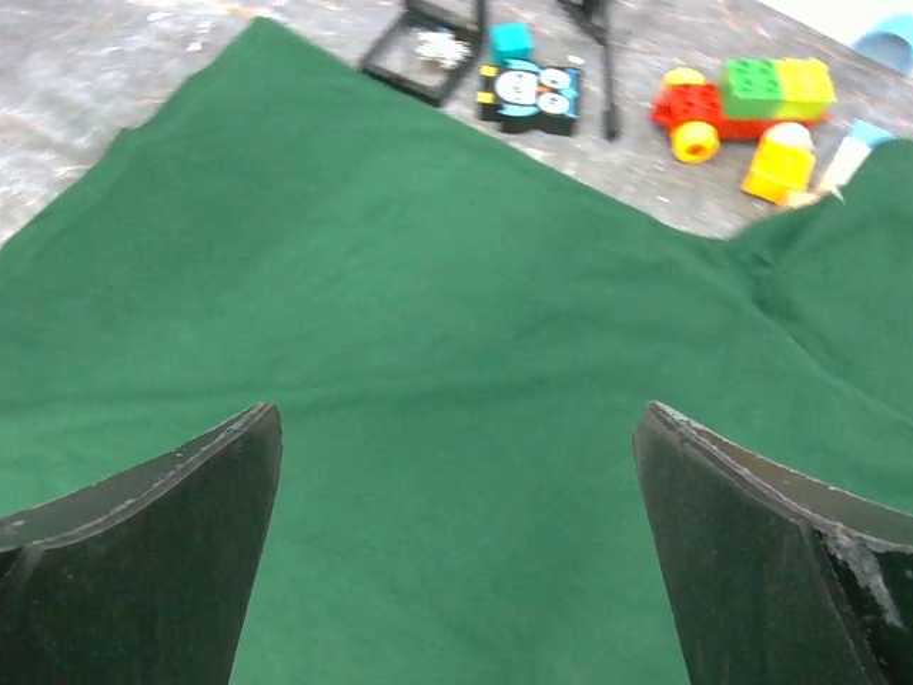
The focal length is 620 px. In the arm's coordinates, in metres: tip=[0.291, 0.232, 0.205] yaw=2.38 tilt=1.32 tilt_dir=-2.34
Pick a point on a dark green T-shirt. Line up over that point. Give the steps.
Dark green T-shirt: at (308, 253)
Where the gripper would land: (454, 530)
Error right in the picture ≈ -0.093 m
Error up in the picture ≈ 0.170 m
Picture right, in the arm's axes = (cos(yaw), sin(yaw)) = (cos(2.38), sin(2.38)) = (-0.724, 0.690)
Picture up, in the arm's axes = (-sin(yaw), cos(yaw)) = (-0.690, -0.724)
Move = error right × picture right + error up × picture up = -0.093 × (-0.724, 0.690) + 0.170 × (-0.690, -0.724) = (-0.050, -0.187) m
Goal = tip + move = (0.291, 0.232) + (-0.050, -0.187) = (0.241, 0.045) m
Length of the move = √((-0.050)² + (-0.187)²) = 0.194 m
Lined up to begin with (within 0.02 m)? 0.194 ≥ 0.02, so no
